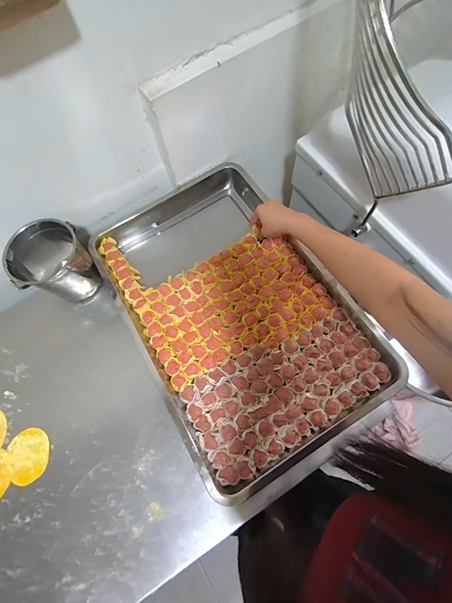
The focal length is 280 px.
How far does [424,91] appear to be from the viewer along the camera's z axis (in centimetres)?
65.3

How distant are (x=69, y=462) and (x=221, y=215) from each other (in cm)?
59.2

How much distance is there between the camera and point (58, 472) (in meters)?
0.505

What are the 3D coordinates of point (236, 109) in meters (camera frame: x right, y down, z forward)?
(0.021, -0.398, 0.586)

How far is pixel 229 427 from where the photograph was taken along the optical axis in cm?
48.4

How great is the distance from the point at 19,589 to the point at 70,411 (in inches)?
10.46

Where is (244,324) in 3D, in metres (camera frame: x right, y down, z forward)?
(0.036, 0.045, 0.544)

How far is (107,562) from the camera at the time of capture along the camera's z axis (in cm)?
46.0

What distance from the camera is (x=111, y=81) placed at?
44.5cm

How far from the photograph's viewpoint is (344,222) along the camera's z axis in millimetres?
654

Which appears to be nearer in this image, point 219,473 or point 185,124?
point 219,473

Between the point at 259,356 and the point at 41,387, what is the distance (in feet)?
1.426

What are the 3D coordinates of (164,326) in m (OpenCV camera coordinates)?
(-0.121, 0.050, 0.555)

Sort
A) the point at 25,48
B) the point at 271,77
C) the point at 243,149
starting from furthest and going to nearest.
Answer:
the point at 243,149 → the point at 271,77 → the point at 25,48

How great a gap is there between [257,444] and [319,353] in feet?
0.636

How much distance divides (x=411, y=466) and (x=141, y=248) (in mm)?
624

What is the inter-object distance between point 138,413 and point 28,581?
29.5 cm

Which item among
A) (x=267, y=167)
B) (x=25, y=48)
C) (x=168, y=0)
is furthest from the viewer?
(x=267, y=167)

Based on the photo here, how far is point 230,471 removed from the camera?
18.23 inches

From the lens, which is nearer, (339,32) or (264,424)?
(264,424)

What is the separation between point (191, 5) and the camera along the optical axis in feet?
1.382

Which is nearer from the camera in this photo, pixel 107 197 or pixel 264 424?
pixel 264 424

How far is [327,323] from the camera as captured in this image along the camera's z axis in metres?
0.531
